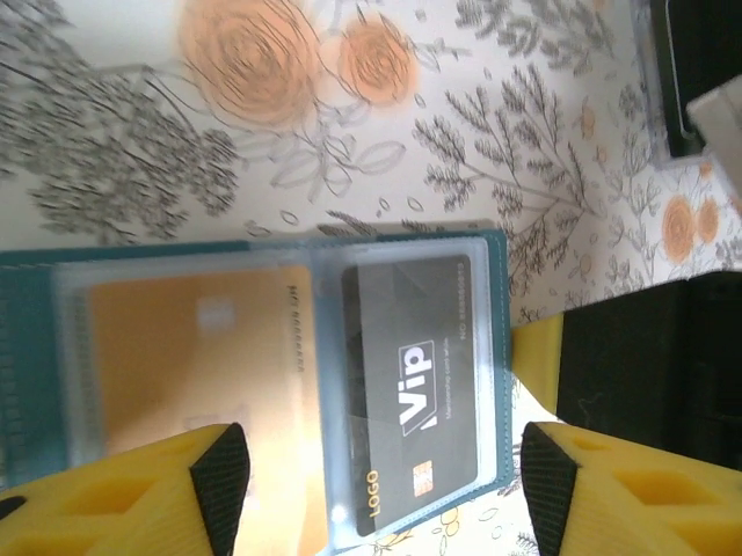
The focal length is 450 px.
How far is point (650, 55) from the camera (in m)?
0.240
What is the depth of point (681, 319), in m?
0.131
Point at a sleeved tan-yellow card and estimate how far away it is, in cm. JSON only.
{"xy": [197, 350], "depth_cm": 11.2}
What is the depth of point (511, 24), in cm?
18.4
